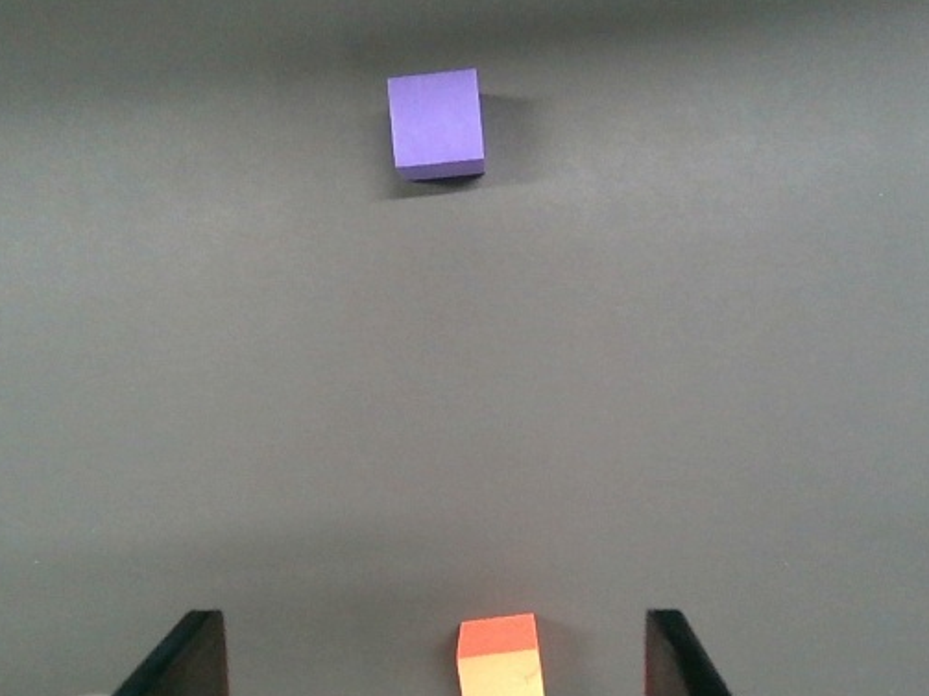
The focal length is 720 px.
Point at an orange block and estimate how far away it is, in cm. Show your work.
Position in the image: (497, 661)
Edges: (461, 679), (539, 670)
Size in the image = √((539 − 461)² + (679 − 670)²) = 79 px
Actual size ≈ 5.8 cm
Distance = focal length × actual size / size in the image = 720 × 5.8 / 79 = 52.9 cm
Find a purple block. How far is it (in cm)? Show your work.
Position in the image: (436, 130)
Edges: (431, 74), (441, 177)
Size in the image = √((441 − 431)² + (177 − 74)²) = 103 px
Actual size ≈ 6.8 cm
Distance = focal length × actual size / size in the image = 720 × 6.8 / 103 = 47.5 cm
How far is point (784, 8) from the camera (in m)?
0.512
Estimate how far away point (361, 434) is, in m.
0.566
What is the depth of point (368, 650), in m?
0.588
